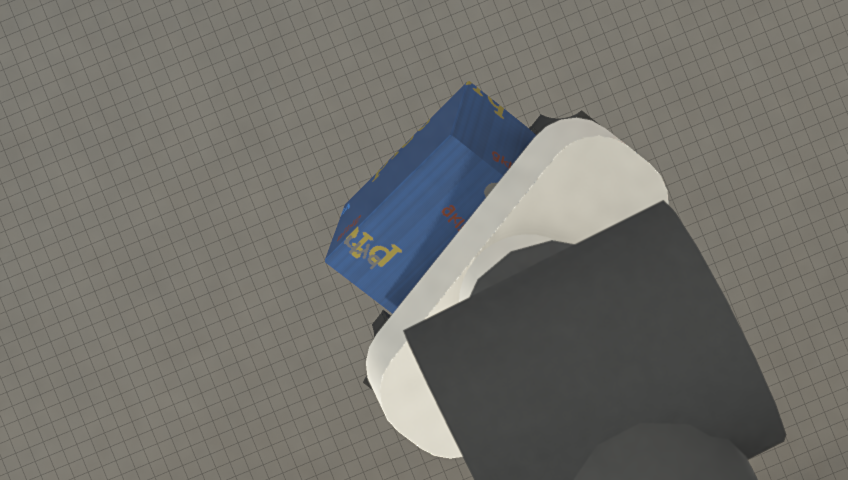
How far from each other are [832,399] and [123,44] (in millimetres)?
623

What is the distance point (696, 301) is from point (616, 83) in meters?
1.315

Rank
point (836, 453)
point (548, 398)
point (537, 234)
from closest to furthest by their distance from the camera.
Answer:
point (548, 398) < point (537, 234) < point (836, 453)

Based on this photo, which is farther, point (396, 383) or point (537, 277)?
point (396, 383)

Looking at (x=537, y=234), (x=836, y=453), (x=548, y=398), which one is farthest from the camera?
(x=836, y=453)

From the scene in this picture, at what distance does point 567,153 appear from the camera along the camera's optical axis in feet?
3.144

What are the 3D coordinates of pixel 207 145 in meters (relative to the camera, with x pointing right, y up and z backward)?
(-0.170, 0.074, -2.110)

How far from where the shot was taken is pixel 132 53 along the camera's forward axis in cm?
211.0

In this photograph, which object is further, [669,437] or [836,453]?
[836,453]

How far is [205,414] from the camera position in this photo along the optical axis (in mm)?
2111

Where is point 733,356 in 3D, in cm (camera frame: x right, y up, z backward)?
(9.3, -3.5, -80.4)

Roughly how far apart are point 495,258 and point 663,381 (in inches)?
5.86

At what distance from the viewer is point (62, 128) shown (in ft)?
6.923

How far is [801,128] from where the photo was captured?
2111mm

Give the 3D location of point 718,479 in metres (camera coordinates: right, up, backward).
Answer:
(0.088, -0.072, -0.802)

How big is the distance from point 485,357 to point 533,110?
1309 millimetres

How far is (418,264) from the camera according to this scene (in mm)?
1084

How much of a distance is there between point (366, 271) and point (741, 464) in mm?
306

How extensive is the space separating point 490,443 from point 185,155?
1329 mm

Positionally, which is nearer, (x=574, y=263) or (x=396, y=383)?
(x=574, y=263)

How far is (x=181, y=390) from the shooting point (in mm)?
2111

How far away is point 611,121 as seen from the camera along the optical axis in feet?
6.924

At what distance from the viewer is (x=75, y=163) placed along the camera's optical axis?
6.923 feet
